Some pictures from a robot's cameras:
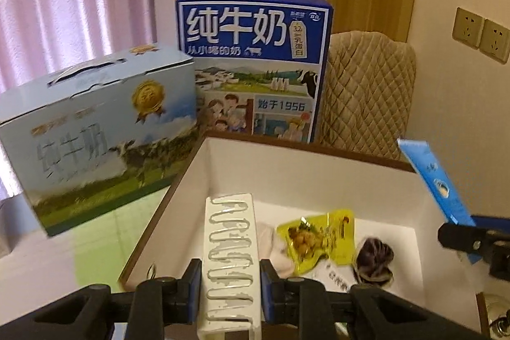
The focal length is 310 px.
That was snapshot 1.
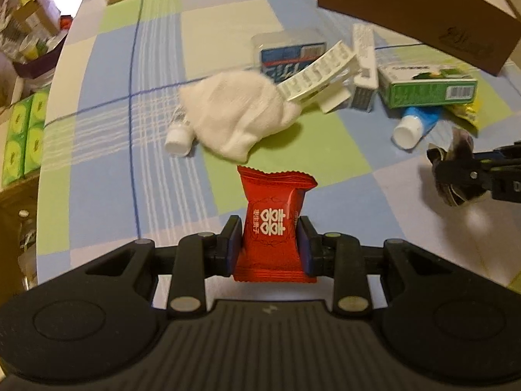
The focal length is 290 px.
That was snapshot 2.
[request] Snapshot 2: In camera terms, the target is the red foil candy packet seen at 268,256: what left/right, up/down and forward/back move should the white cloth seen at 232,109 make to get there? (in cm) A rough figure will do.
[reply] right by 3, down by 9 and back by 11
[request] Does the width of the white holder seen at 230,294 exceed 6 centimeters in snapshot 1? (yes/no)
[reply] no
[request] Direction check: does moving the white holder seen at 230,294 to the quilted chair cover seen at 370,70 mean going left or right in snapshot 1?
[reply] right
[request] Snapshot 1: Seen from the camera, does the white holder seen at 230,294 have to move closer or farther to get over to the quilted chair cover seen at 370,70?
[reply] farther
